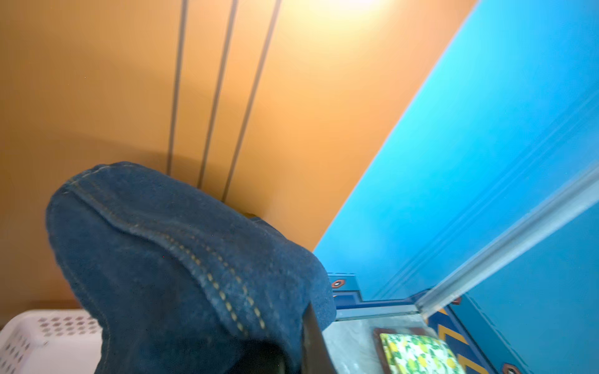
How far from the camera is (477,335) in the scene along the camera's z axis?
64.4 centimetres

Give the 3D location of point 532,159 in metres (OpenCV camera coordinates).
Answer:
(0.494, -0.045, 0.431)

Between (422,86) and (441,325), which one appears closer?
(422,86)

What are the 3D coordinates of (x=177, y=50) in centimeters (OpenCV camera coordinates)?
(-10.4, -11.2, 19.0)

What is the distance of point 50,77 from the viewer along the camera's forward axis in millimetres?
181

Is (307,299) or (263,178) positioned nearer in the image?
(307,299)

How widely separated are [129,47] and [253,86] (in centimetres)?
10.9

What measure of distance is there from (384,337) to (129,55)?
71.2cm

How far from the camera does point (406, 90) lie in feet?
0.875

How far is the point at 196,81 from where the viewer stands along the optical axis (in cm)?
20.7

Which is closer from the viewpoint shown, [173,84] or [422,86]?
[173,84]

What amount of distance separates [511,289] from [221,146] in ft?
2.808

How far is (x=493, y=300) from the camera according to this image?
0.627 m

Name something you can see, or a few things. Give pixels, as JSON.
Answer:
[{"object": "denim skirt", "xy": [178, 275]}]

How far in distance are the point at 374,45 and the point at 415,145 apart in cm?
17.3

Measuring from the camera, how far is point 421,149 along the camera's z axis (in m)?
0.344

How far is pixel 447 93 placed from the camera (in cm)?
29.4

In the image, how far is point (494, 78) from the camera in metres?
0.300
